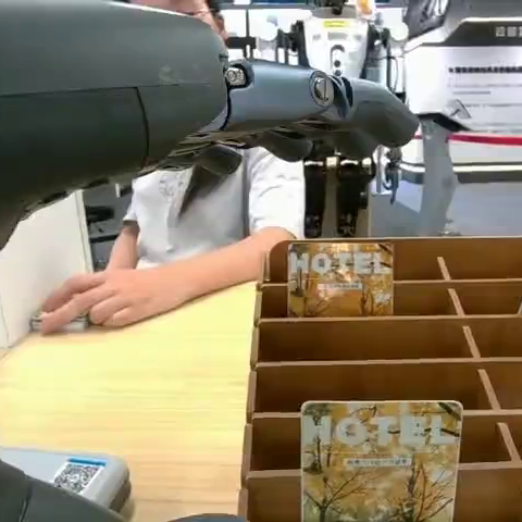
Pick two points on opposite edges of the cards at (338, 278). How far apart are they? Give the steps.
Real size: about 5.4 cm
Opposite edges: (288, 278), (393, 278)
Apparent size = 393 - 288 = 105 px
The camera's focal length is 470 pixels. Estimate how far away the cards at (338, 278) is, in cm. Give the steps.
Distance from the camera = focal length * real size / apparent size = 470 * 5.4 / 105 = 24.2 cm
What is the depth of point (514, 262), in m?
0.266
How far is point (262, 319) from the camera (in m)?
0.226
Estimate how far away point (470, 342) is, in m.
0.216
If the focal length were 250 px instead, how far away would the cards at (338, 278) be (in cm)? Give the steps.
Distance from the camera = focal length * real size / apparent size = 250 * 5.4 / 105 = 12.9 cm
